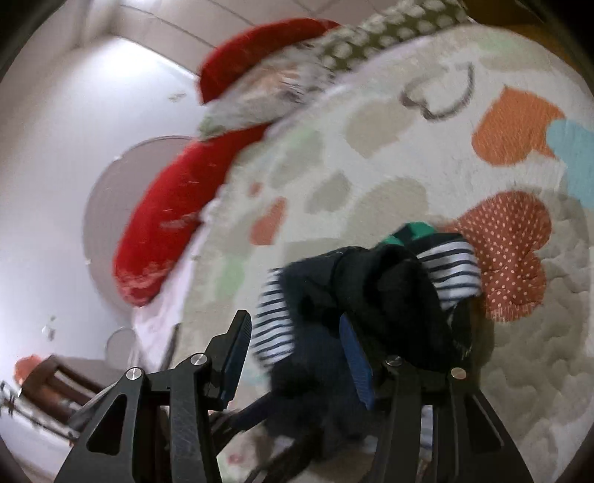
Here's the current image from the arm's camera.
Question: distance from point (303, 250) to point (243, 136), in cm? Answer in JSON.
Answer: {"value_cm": 53.5}

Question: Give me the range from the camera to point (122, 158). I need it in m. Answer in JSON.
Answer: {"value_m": 1.230}

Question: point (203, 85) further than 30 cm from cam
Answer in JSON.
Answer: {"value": true}

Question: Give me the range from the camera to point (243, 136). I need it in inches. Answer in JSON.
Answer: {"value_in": 24.3}

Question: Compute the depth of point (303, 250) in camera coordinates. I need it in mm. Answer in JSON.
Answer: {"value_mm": 251}

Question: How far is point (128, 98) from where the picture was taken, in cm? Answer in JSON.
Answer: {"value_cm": 124.0}

